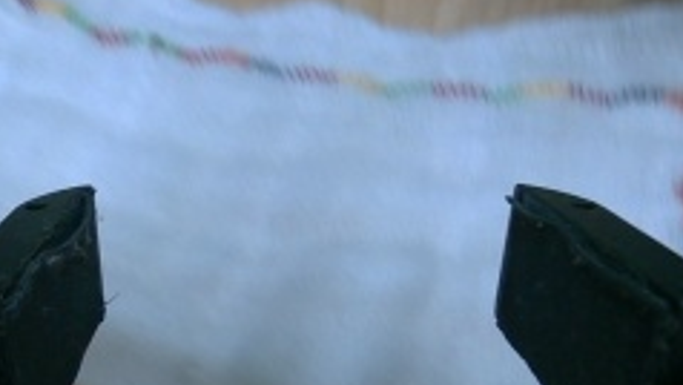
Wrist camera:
Question: What distance separates the cloth at [297, 216] from the camera? Round it.
Answer: 17 centimetres

Question: What's the range from the camera to pixel [93, 271]? Round it.
Answer: 9 centimetres

Question: Can you measure the cloth at [297, 216] to pixel [93, 271]? Round it.
Answer: 9 centimetres

Question: Report the depth value at pixel [265, 81]. Round it.
Answer: 20 centimetres

Question: i need the depth for pixel [113, 79]
Round it.
Answer: 20 centimetres

